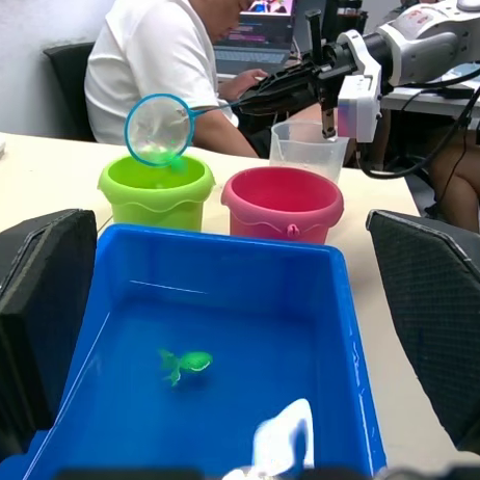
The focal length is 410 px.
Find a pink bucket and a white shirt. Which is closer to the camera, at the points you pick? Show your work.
Pink bucket: at (291, 204), depth ≈ 40.8 cm
White shirt: at (153, 48), depth ≈ 83.9 cm
Depths: 40.8 < 83.9
Closer: pink bucket
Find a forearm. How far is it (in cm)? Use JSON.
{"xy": [217, 134], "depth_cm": 85.3}
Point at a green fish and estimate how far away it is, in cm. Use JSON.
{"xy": [194, 362], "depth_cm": 29.0}
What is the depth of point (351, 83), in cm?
32.7
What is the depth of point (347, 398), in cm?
21.4
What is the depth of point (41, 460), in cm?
23.2
